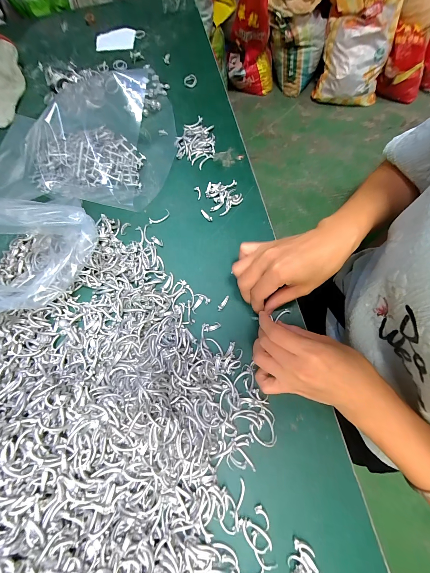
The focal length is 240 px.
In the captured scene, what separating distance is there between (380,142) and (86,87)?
63.98 inches

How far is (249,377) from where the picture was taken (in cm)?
26.8

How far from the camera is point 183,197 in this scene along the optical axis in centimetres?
34.6

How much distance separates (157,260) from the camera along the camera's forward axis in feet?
1.040

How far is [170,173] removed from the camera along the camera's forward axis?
35.3cm

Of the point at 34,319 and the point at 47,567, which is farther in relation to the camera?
the point at 34,319

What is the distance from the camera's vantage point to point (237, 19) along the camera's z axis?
1146mm

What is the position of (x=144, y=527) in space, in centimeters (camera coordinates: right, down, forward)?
(-6.7, 22.8, 22.5)

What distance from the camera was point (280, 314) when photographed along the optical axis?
0.287 metres

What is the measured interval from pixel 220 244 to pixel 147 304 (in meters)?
0.125

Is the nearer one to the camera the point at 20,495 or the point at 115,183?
the point at 20,495

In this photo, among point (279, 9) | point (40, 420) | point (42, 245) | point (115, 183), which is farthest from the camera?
point (279, 9)

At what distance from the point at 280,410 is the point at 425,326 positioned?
0.515ft

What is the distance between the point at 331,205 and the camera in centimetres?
123.9

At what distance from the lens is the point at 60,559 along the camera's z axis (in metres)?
0.202

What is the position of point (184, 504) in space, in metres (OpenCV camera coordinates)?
(-0.029, 0.212, 0.230)

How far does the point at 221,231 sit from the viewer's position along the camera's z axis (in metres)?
0.331

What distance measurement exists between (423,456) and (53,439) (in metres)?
0.344

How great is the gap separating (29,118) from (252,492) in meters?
0.616

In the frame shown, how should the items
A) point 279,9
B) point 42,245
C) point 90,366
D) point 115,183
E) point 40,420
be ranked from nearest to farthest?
point 40,420 → point 90,366 → point 42,245 → point 115,183 → point 279,9

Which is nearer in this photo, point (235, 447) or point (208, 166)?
point (235, 447)

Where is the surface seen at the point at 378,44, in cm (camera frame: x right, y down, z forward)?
(81.8, -120.9, 118.8)

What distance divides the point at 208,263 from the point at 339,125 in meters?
1.591
